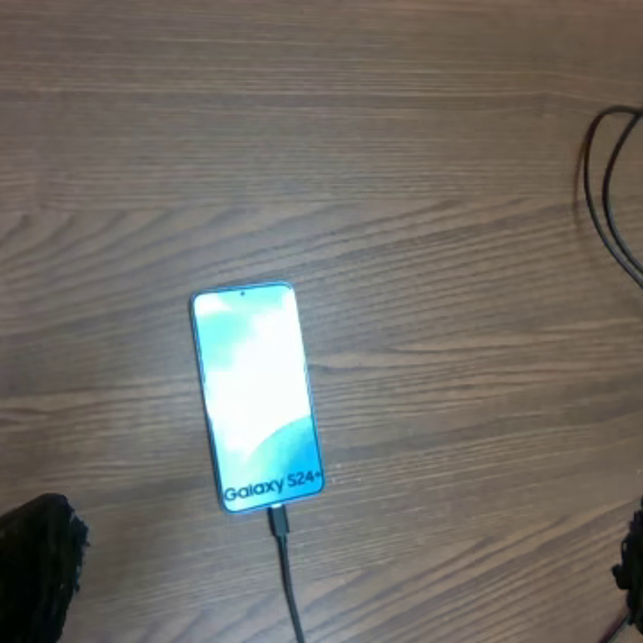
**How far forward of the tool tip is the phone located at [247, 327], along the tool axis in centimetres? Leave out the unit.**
31

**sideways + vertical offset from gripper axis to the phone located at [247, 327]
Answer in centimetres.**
left: 8; down: 12

